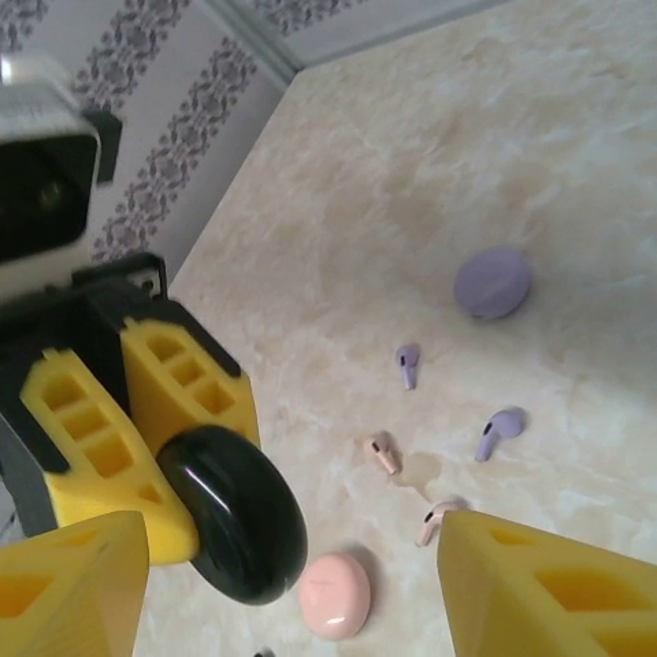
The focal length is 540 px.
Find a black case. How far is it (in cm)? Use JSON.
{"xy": [232, 515], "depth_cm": 12.6}
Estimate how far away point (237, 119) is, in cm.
84.3
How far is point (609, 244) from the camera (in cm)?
31.7
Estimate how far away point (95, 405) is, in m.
0.14
